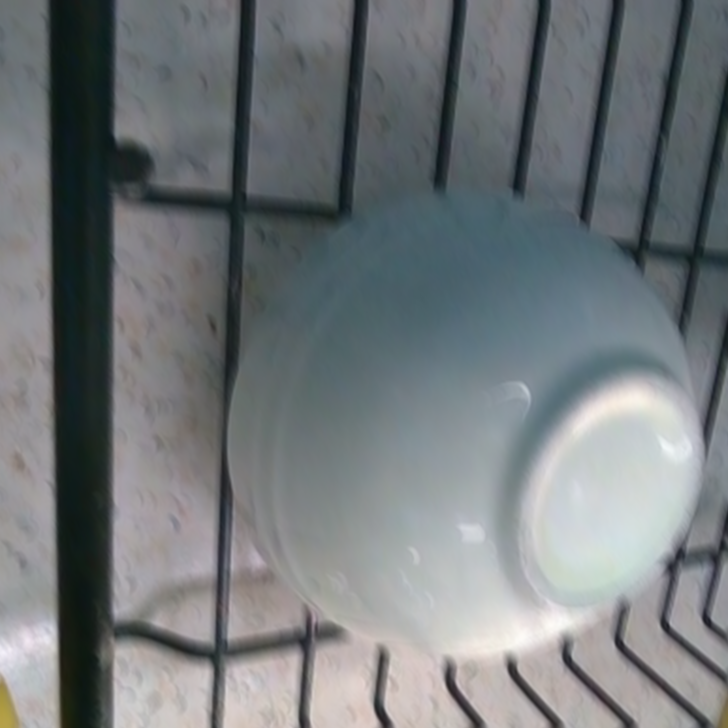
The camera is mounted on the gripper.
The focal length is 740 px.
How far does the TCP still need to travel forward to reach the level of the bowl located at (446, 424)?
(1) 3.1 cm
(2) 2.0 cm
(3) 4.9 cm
(3)
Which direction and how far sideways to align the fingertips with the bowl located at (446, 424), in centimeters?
right 1.4 cm
